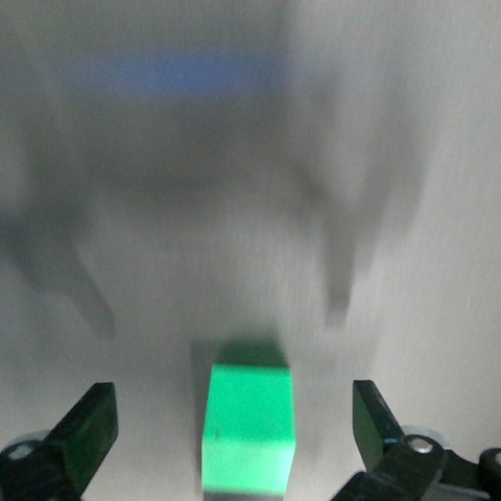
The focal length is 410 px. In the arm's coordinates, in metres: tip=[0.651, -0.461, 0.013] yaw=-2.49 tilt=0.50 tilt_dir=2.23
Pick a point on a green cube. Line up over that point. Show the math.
Green cube: pixel (249, 426)
Where the gripper would land: (235, 407)
Gap right in the picture ≈ 0.006 m
Gap up in the picture ≈ 0.002 m
Picture right, in the arm's axes = (cos(yaw), sin(yaw)) = (cos(-2.49), sin(-2.49)) = (-0.795, -0.606)
Picture up, in the arm's axes = (-sin(yaw), cos(yaw)) = (0.606, -0.795)
Move = gap right × picture right + gap up × picture up = 0.006 × (-0.795, -0.606) + 0.002 × (0.606, -0.795) = (-0.004, -0.005) m
Goal = tip + move = (0.651, -0.461) + (-0.004, -0.005) = (0.647, -0.466) m
Length of the move = √((-0.004)² + (-0.005)²) = 0.006 m
Already lined up (within 0.02 m)? 0.006 < 0.02, so yes
